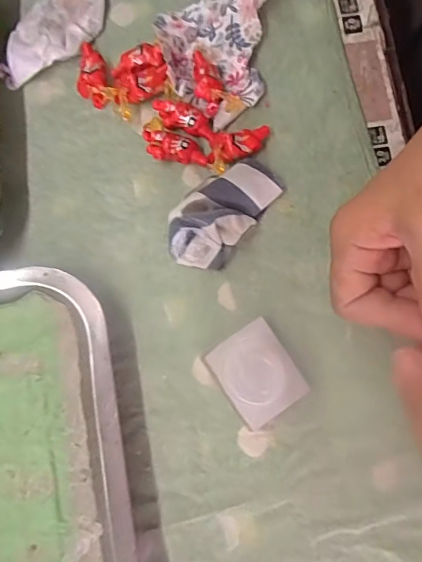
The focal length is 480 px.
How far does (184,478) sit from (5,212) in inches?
7.59

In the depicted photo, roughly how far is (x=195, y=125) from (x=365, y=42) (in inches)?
5.23

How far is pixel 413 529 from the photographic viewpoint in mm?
277

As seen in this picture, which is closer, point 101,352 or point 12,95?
point 101,352

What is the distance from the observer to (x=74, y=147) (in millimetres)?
310

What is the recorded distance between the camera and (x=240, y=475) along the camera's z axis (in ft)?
0.935

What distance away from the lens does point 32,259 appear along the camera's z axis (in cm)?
30.3

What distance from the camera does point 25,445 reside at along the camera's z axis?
0.289m

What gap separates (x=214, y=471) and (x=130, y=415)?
5.7 centimetres

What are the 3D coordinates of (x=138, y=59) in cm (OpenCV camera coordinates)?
(-4.6, -14.4, 30.0)

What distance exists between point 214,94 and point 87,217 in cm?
11.1

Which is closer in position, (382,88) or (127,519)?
(127,519)

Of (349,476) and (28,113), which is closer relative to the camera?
(349,476)

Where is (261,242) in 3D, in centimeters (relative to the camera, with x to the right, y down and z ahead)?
(3.2, -2.5, 29.7)

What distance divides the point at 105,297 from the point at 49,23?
18.6cm

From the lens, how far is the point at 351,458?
28.3 centimetres

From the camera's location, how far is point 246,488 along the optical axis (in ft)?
0.934

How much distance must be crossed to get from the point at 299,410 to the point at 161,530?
0.329 ft

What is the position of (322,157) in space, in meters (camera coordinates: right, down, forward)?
(0.072, -0.081, 0.301)

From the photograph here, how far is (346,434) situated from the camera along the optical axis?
284 mm

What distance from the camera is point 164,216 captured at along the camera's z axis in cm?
30.4
